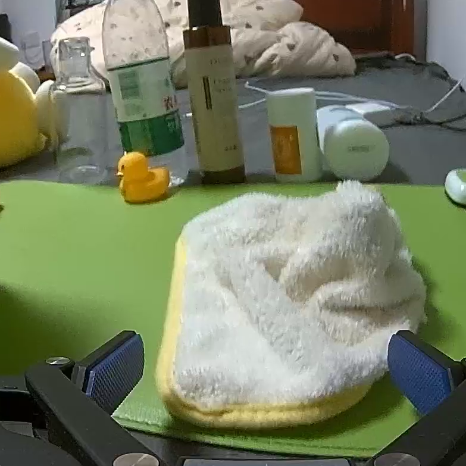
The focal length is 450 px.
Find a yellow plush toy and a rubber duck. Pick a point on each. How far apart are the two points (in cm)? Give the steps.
Yellow plush toy: pixel (10, 137), depth ≈ 47.3 cm
Rubber duck: pixel (142, 185), depth ≈ 36.9 cm
Gap across the image ≈ 22.1 cm
Depth gap = 47.3 − 36.9 = 10.4 cm
Straight-line distance = √(gap across the image² + depth gap²) = √(22.1² + 10.4²) = 24.4 cm
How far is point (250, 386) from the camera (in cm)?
15.9
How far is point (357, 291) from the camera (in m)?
0.183
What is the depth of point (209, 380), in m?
0.160
